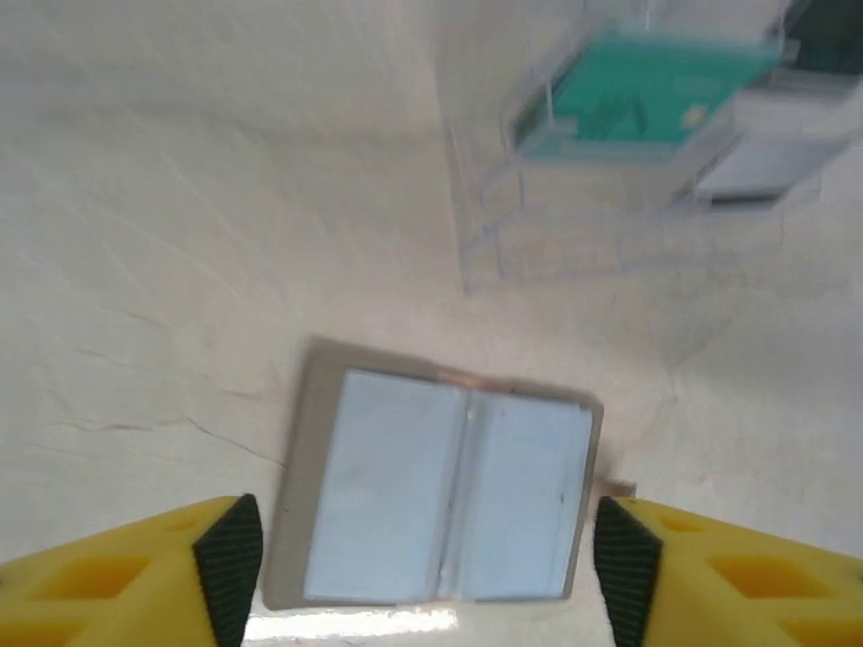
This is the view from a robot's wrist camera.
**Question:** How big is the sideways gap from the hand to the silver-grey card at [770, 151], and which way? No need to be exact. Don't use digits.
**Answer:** sixteen centimetres right

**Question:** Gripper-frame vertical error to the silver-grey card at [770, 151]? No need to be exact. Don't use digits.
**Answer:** four centimetres up

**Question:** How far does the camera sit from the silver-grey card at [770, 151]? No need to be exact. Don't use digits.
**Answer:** twenty-four centimetres

